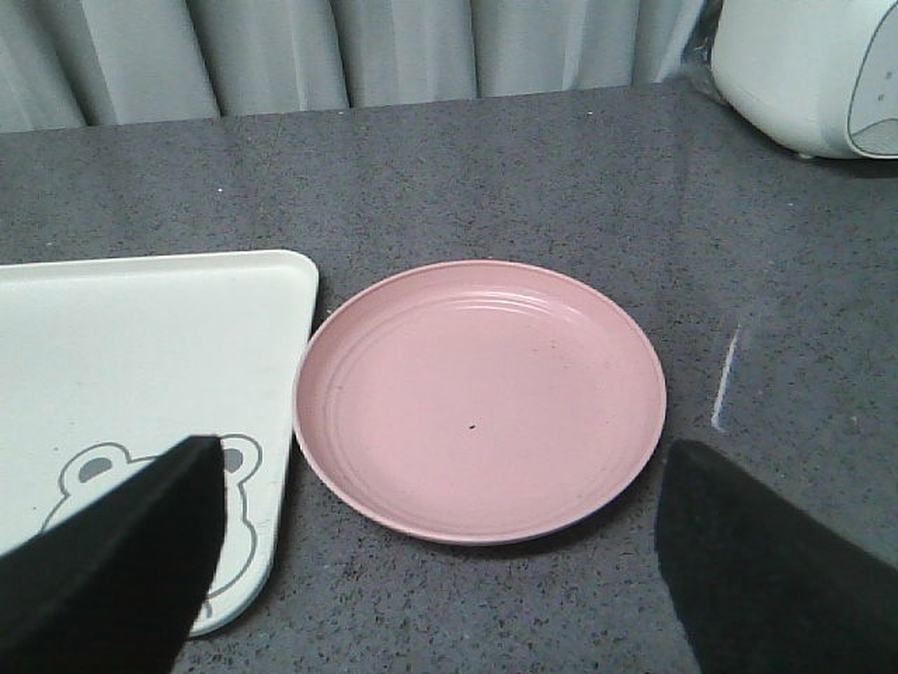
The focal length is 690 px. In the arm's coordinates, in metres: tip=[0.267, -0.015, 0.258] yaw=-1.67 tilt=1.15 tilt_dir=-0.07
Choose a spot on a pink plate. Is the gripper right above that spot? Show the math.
Pink plate: at (479, 400)
Where the gripper would land: below the image
Offset right in the image ≈ 0.009 m
Offset up in the image ≈ 0.174 m
Image right, in the arm's axes = (cos(yaw), sin(yaw)) = (cos(-1.67), sin(-1.67)) = (-0.099, -0.995)
Image up, in the arm's axes = (-sin(yaw), cos(yaw)) = (0.995, -0.099)
Move = offset right × image right + offset up × image up = 0.009 × (-0.099, -0.995) + 0.174 × (0.995, -0.099) = (0.172, -0.026) m
Goal = tip + move = (0.267, -0.015) + (0.172, -0.026) = (0.439, -0.041) m
Length of the move = √(0.172² + (-0.026)²) = 0.174 m
Lined up (within 0.02 m)? 0.174 ≥ 0.02, so no
